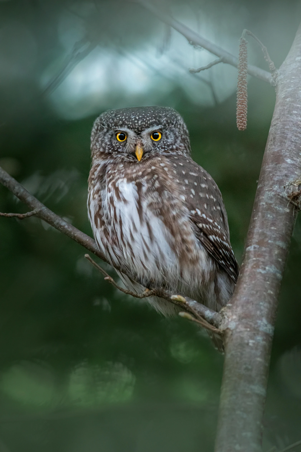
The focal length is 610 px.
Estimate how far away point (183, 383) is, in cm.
48.1
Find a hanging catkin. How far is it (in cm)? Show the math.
Position in the image: (242, 86)
Edges: (241, 129), (243, 37)
Span in pixels = √((243 - 241)² + (129 - 37)²) = 92 px
True span ≈ 6.2 cm
Depth = focal length · true span / span in pixels = 610 · 6.2 / 92 = 41.1 cm
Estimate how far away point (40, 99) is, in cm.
46.5
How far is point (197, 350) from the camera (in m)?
0.506
